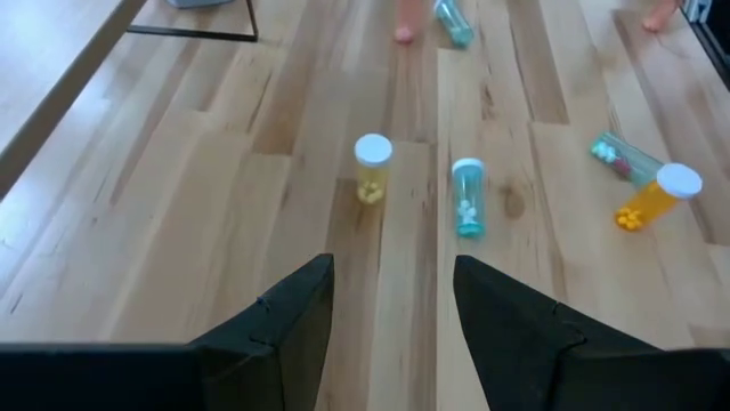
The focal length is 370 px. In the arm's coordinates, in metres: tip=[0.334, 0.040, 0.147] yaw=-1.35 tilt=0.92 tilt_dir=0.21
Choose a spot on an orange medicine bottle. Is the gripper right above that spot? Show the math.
Orange medicine bottle: at (675, 186)
Where the gripper would land: (379, 368)
Error right in the picture ~ 0.207 m
Error up in the picture ~ 0.110 m
Picture right, in the arm's axes = (cos(yaw), sin(yaw)) = (cos(-1.35), sin(-1.35)) = (0.219, -0.976)
Picture up, in the arm's axes = (-sin(yaw), cos(yaw)) = (0.976, 0.219)
Move = error right * picture right + error up * picture up = 0.207 * (0.219, -0.976) + 0.110 * (0.976, 0.219) = (0.153, -0.178) m
Target = tip + move = (0.334, 0.040) + (0.153, -0.178) = (0.487, -0.138) m
Length of the move = sqrt(0.153**2 + (-0.178)**2) = 0.235 m
Lined up (within 0.02 m)? 0.235 >= 0.02, so no
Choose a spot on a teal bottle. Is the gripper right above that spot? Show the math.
Teal bottle: at (454, 30)
Where the gripper would land: (379, 368)
Error right in the picture ~ 0.089 m
Error up in the picture ~ 0.356 m
Picture right, in the arm's axes = (cos(yaw), sin(yaw)) = (cos(-1.35), sin(-1.35)) = (0.219, -0.976)
Picture up, in the arm's axes = (-sin(yaw), cos(yaw)) = (0.976, 0.219)
Move = error right * picture right + error up * picture up = 0.089 * (0.219, -0.976) + 0.356 * (0.976, 0.219) = (0.367, -0.009) m
Target = tip + move = (0.334, 0.040) + (0.367, -0.009) = (0.701, 0.031) m
Length of the move = sqrt(0.367**2 + (-0.009)**2) = 0.367 m
Lined up (within 0.02 m)? 0.367 >= 0.02, so no
